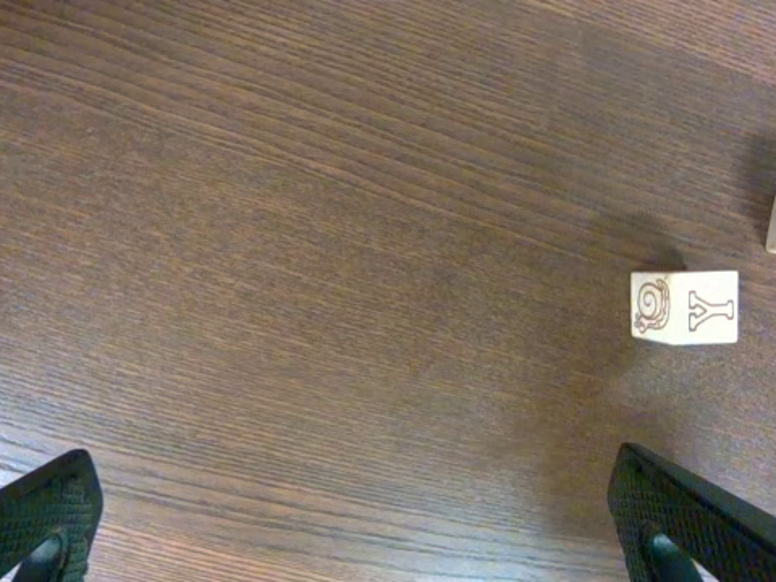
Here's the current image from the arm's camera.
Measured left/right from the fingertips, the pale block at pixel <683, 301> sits 135 millimetres right.
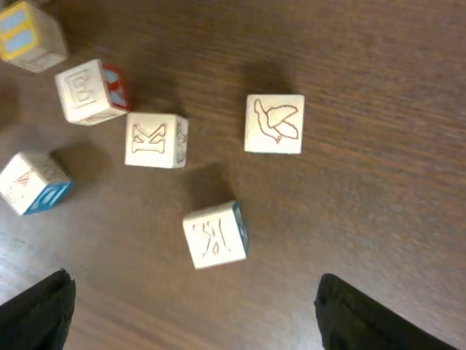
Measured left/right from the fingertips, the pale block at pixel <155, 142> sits 22 millimetres left.
